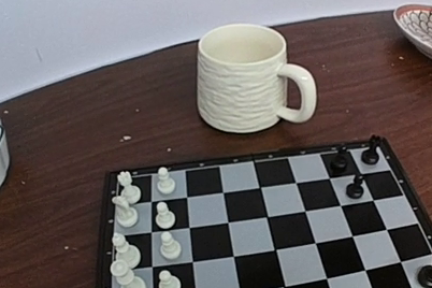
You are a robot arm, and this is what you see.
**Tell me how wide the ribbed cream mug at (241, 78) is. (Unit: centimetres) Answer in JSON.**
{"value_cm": 12.0}

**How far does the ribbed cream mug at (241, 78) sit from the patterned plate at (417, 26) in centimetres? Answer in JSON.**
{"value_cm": 42.2}

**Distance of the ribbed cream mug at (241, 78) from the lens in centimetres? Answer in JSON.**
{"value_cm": 33.2}

